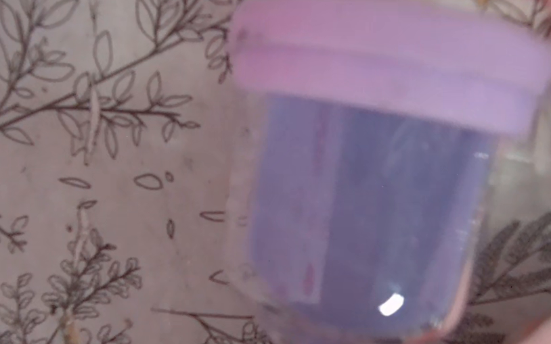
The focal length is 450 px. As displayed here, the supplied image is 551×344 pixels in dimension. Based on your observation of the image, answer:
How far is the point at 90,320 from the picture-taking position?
0.090m

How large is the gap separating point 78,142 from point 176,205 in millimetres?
21

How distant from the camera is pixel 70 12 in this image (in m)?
0.082

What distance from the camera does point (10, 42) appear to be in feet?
0.270

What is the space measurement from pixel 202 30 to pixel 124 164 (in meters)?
0.028

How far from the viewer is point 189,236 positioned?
3.48 inches

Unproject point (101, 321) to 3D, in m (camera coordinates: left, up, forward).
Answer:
(0.035, -0.028, 0.090)

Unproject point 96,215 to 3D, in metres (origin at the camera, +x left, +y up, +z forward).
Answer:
(0.034, -0.008, 0.087)

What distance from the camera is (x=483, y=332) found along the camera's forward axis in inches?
3.68

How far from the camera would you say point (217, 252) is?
8.9 centimetres

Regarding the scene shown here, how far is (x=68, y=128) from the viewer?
0.085m

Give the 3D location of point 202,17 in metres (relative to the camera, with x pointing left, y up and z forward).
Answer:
(0.013, 0.026, 0.083)

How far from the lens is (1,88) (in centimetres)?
8.3

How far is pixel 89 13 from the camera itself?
8.2 centimetres
